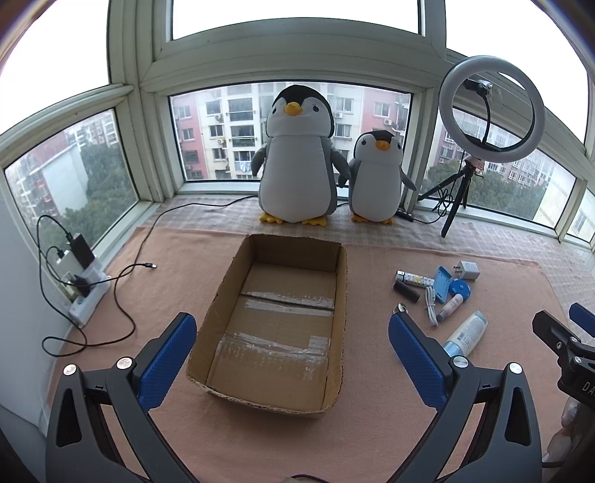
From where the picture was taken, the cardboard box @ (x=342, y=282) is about 0.327 m away.
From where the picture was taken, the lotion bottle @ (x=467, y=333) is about 0.266 m away.
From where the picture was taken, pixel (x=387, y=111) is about 0.453 m away.
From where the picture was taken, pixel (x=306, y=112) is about 0.384 m away.
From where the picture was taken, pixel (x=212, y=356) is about 0.276 m away.
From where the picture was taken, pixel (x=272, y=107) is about 0.413 m away.
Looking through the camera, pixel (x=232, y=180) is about 0.648 m away.
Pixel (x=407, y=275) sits 0.386 m from the camera.
